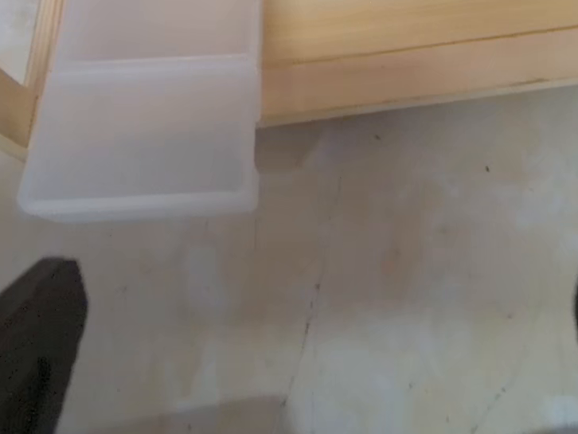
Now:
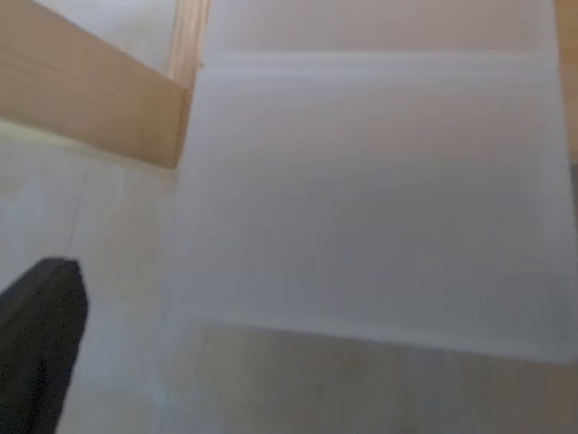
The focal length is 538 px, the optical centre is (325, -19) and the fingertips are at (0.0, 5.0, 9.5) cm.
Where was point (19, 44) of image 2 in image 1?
out of view
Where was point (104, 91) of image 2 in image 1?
out of view
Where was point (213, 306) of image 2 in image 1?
[53, 199]
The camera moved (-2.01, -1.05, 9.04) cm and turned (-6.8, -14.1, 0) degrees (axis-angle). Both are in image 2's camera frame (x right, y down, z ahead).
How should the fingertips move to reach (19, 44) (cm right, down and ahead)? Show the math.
In image 1: out of view, so can't triangulate
Estimated depth ≈ 8.4 cm
Right of the camera = (x - centre x) * depth / focal length = (19 - 325) * 8.4 / 538 = -4.8 cm
Down from the camera = (y - centre y) * depth / focal length = (44 - (-19)) * 8.4 / 538 = 1.0 cm
From the fingertips = (right, down, depth) - fingertips = (-4.8, 1.0, 8.4) - (0.0, 5.0, 9.5) = (-4.8, -4.0, -1.1) cm
Would the fingertips close on that exact spot? no
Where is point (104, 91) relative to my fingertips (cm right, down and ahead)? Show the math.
In image 1: out of view, so can't triangulate
Estimated depth ≈ 10.4 cm
Right of the camera = (x - centre x) * depth / focal length = (104 - 325) * 10.4 / 538 = -4.3 cm
Down from the camera = (y - centre y) * depth / focal length = (91 - (-19)) * 10.4 / 538 = 2.1 cm
From the fingertips = (right, down, depth) - fingertips = (-4.3, 2.1, 10.4) - (0.0, 5.0, 9.5) = (-4.3, -2.9, 0.9) cm
Would the fingertips close on that exact spot? no
